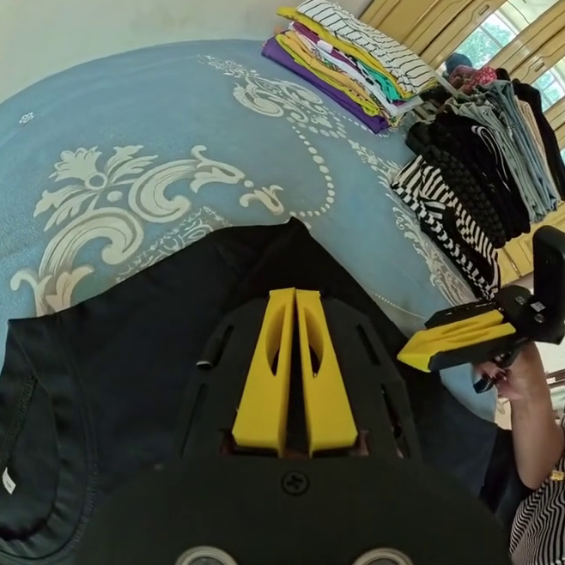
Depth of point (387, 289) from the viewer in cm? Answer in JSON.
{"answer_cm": 26.1}
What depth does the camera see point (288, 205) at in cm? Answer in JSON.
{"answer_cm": 25.4}
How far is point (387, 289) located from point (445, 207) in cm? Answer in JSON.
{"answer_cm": 21.1}
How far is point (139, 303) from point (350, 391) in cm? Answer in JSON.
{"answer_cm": 14.6}
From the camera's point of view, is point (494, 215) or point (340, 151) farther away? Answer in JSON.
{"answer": "point (494, 215)"}
